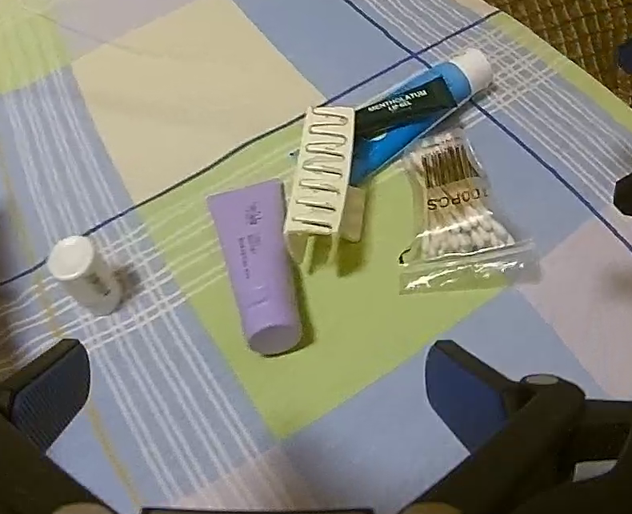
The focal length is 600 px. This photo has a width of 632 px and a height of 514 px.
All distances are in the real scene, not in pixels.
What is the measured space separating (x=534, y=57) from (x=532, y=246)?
0.16 meters

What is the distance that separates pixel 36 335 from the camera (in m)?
0.31

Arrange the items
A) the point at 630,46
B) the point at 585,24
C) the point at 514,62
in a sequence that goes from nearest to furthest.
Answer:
the point at 630,46 → the point at 514,62 → the point at 585,24

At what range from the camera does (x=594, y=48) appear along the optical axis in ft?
2.59

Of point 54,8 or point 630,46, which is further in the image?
point 54,8

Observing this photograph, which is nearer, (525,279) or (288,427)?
(288,427)

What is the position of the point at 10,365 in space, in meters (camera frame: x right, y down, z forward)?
(-0.170, 0.064, 0.304)

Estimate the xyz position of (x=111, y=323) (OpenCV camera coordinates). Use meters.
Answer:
(-0.112, 0.038, 0.317)

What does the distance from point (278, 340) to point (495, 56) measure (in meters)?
0.26

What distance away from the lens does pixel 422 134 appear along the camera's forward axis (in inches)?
14.47

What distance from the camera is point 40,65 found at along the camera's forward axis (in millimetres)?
436

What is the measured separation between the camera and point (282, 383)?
0.29m

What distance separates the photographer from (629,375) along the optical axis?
0.28m

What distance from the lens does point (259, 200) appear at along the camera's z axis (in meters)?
0.34

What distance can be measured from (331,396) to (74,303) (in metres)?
0.16

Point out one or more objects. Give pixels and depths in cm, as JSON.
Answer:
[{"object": "tabletop", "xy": [151, 77], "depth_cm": 41.6}]

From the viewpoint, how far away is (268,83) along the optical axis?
0.40m
